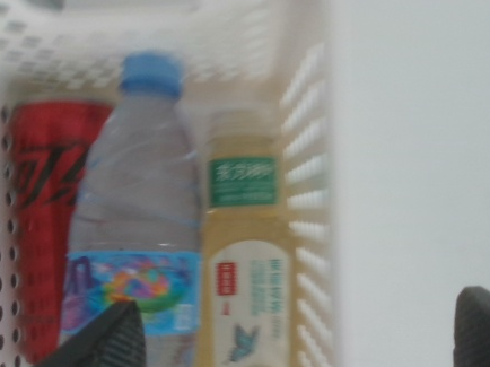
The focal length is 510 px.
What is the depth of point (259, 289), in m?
0.261
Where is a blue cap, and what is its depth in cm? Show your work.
Location: (152, 76)
Edge pixels: (124, 70), (181, 76)
Size in pixels = sqrt((181 - 124)**2 + (76 - 70)**2) = 57 px
Physical size ~ 2.8 cm
Distance = focal length * physical size / size in pixels = 510 * 2.8 / 57 = 25.1 cm
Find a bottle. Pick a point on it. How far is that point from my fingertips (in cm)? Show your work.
Where the fingertips would meet: pixel (303, 335), depth ~ 11.9 cm
Bottle: pixel (134, 223), depth ~ 22.5 cm
Ahead = object depth - fingertip depth = 22.5 - 11.9 = 10.6 cm
Right of the fingertips ~ -7.0 cm
Down from the fingertips ~ -2.2 cm
Total distance = sqrt(ahead**2 + right**2 + down**2) = sqrt(10.6**2 + (-7.0)**2 + (-2.2)**2) = 12.9 cm
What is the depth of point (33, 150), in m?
0.271
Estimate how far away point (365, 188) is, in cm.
33.2
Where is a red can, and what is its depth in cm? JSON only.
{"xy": [54, 124], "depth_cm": 27.0}
